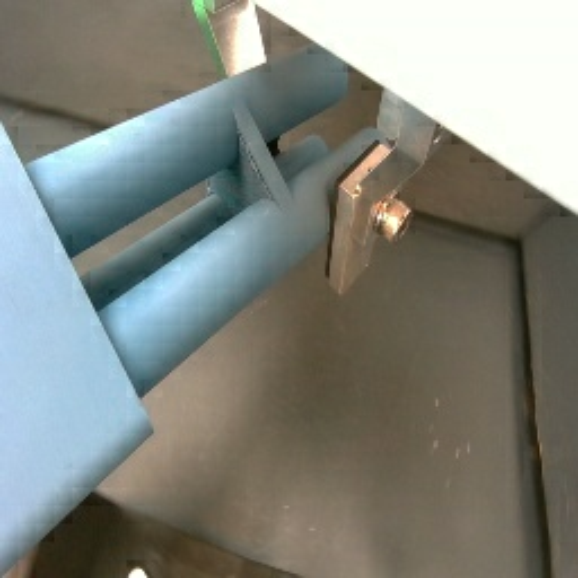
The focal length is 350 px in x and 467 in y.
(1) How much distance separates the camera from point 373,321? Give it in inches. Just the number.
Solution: 9.5
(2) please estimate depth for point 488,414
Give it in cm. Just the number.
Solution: 21.5
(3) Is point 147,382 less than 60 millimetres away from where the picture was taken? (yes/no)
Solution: no
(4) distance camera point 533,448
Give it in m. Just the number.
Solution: 0.207
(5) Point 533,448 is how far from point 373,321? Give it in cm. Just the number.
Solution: 10.8
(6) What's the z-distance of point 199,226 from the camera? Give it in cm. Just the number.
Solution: 12.6
